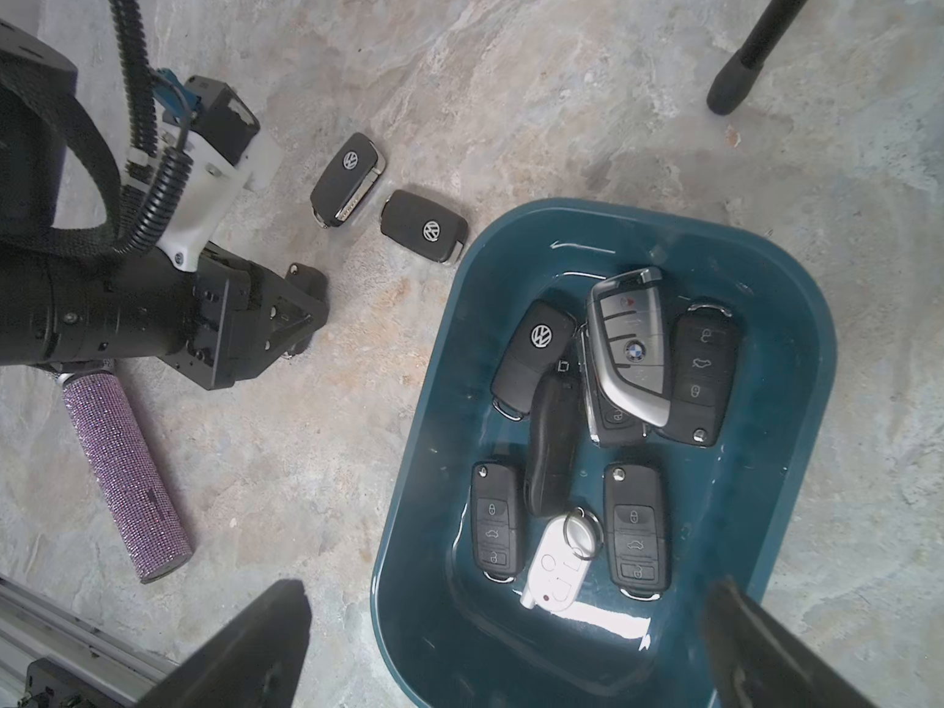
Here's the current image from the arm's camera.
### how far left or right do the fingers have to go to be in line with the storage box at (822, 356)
12 cm right

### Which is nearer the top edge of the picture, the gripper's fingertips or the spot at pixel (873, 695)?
the gripper's fingertips

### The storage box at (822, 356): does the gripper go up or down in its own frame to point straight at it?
up

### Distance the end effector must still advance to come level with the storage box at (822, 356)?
8 cm

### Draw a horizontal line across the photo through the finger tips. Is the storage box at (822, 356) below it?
no

